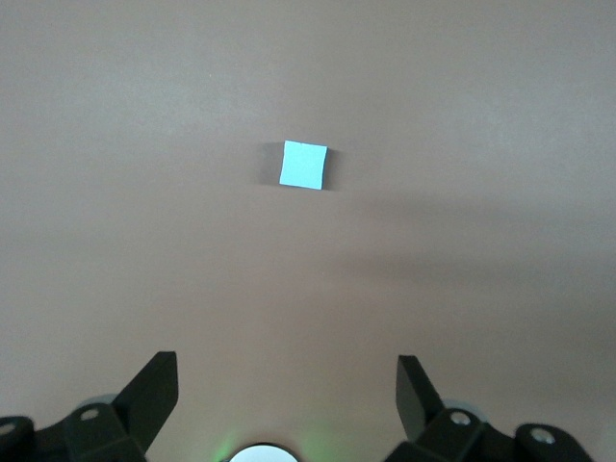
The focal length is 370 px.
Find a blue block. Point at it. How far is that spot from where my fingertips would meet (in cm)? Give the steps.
Where the fingertips would meet: at (287, 376), depth ≈ 16.4 cm
Blue block: at (304, 159), depth ≈ 51.6 cm
Ahead = object depth - fingertip depth = 51.6 - 16.4 = 35.2 cm
Right of the fingertips ≈ 0.2 cm
Down from the fingertips ≈ -16.7 cm
Total distance = √(ahead² + right² + down²) = √(35.2² + 0.2² + (-16.7)²) = 39.0 cm
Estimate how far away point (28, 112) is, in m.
0.558
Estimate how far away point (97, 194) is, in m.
0.584
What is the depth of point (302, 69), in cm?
54.8
